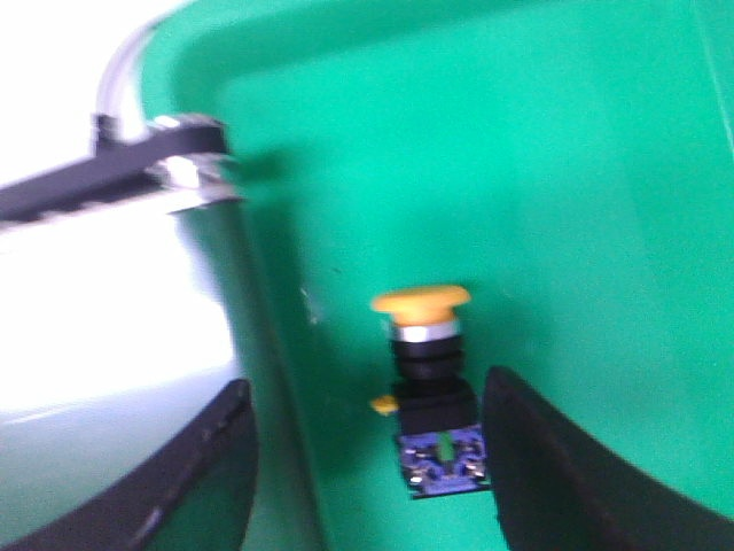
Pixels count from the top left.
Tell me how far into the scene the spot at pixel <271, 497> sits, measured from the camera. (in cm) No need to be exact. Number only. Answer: 18
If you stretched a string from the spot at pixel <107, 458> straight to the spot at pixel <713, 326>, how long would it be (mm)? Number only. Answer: 241
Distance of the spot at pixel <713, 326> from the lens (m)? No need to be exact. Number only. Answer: 0.24
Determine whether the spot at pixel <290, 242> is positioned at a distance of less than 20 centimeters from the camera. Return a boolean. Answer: False
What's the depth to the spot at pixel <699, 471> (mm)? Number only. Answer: 240
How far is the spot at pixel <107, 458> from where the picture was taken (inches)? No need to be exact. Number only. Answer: 7
